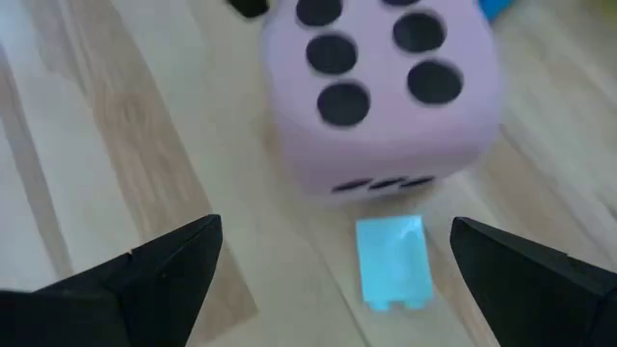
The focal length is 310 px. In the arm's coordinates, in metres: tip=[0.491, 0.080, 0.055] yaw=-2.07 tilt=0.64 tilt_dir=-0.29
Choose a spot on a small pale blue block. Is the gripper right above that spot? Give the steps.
Small pale blue block: at (394, 262)
Where the gripper would land: (347, 239)
Offset right in the picture ≈ 0.022 m
Offset up in the picture ≈ -0.012 m
Picture right, in the arm's axes = (cos(yaw), sin(yaw)) = (cos(-2.07), sin(-2.07)) = (-0.479, -0.878)
Picture up, in the arm's axes = (-sin(yaw), cos(yaw)) = (0.878, -0.479)
Move = offset right × picture right + offset up × picture up = 0.022 × (-0.479, -0.878) + (-0.012) × (0.878, -0.479) = (-0.021, -0.014) m
Target = tip + move = (0.491, 0.080) + (-0.021, -0.014) = (0.470, 0.066) m
Length of the move = √((-0.021)² + (-0.014)²) = 0.025 m
Lined up (within 0.02 m)? 0.025 ≥ 0.02, so no
